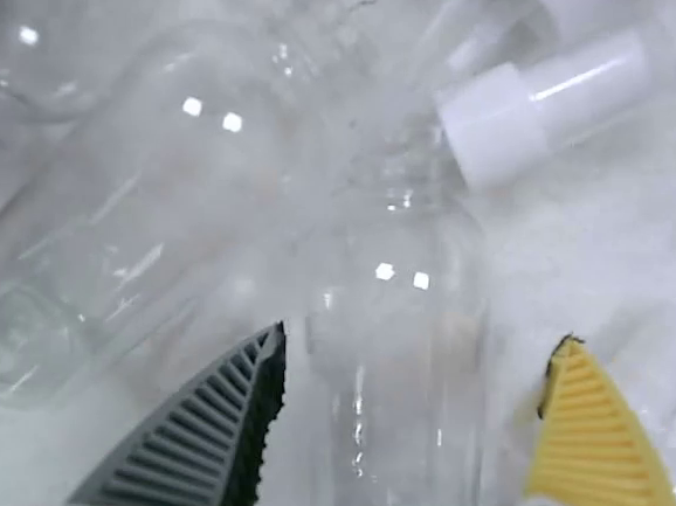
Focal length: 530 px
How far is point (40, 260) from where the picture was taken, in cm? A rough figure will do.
Looking through the camera, point (40, 260) is about 15 cm away.
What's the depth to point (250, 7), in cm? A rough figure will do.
Point (250, 7) has a depth from the camera of 12 cm.
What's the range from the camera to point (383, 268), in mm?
Looking through the camera, point (383, 268) is about 137 mm away.
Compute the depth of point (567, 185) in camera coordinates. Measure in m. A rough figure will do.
Relative to the camera, point (567, 185) sits at a depth of 0.12 m.
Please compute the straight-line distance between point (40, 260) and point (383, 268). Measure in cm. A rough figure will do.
The 3D distance between point (40, 260) and point (383, 268) comes to 10 cm.
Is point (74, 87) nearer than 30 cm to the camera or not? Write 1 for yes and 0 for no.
1
